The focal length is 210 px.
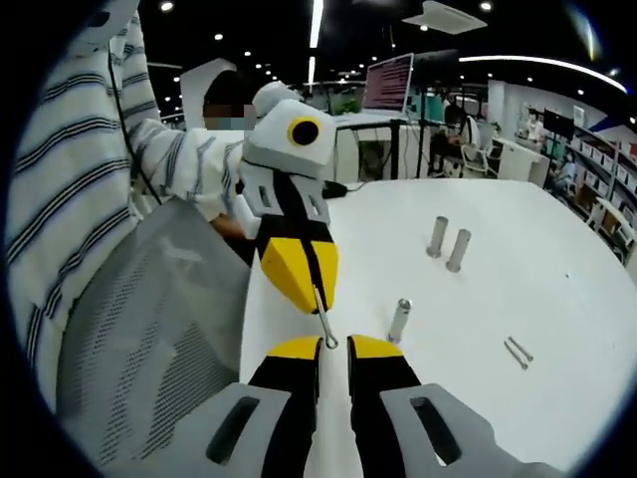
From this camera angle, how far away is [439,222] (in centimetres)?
27.8

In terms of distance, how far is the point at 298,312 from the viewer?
250 millimetres

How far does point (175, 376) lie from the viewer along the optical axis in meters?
0.140

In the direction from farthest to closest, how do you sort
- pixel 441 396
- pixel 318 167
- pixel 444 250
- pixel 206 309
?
pixel 444 250
pixel 206 309
pixel 318 167
pixel 441 396

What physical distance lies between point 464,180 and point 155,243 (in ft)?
2.601

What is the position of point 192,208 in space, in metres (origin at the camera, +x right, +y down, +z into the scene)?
(-0.192, -0.050, 0.253)

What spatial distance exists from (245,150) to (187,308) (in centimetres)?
18.9

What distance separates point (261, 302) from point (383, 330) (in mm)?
160

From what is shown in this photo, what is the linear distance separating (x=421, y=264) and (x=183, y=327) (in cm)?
33.1

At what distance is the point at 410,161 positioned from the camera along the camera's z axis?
1.861m

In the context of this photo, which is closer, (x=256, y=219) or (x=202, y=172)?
(x=256, y=219)

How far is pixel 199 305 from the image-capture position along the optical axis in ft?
0.724

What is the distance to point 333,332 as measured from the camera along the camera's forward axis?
22.4cm

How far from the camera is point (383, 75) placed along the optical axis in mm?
592

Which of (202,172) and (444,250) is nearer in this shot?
(202,172)

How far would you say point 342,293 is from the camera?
0.270 m

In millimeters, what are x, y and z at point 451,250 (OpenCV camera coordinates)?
(209, 11, 316)

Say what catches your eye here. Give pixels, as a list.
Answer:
- cotter pin (320, 314)
